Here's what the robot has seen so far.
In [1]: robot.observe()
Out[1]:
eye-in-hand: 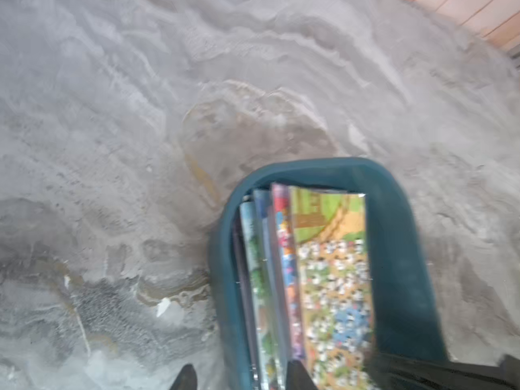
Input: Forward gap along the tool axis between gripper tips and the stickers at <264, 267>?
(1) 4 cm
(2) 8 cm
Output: (2)
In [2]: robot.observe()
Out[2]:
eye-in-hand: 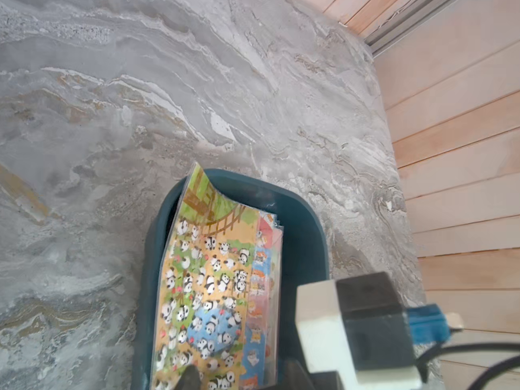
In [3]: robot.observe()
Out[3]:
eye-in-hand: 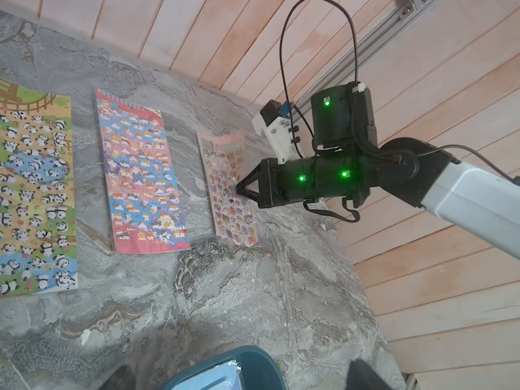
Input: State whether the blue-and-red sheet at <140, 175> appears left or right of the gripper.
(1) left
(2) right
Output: (1)
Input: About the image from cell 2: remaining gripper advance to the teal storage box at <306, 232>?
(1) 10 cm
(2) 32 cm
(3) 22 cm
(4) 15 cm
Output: (4)
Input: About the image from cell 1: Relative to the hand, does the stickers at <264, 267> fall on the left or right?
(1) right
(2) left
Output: (1)
